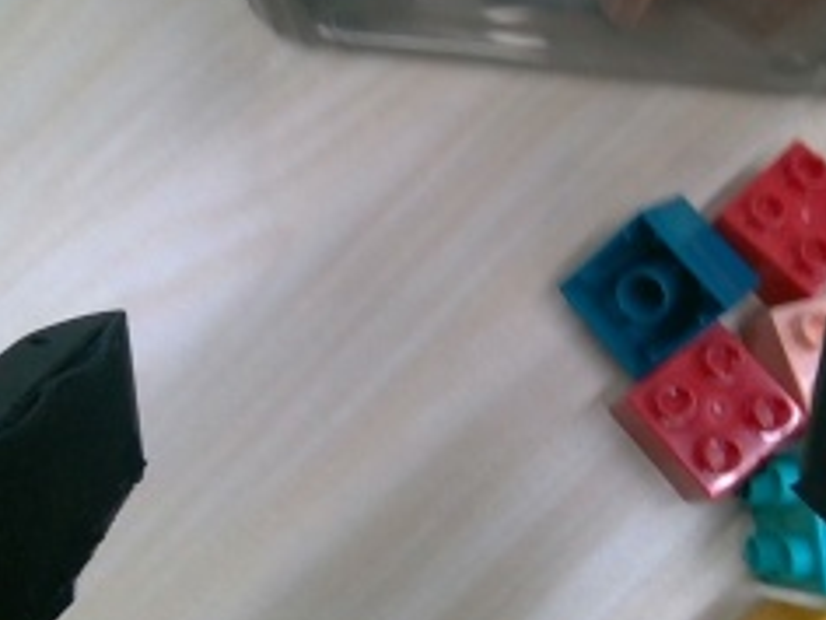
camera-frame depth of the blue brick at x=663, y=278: ~0.186 meters.
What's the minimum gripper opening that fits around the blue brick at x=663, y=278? ~0.040 meters.
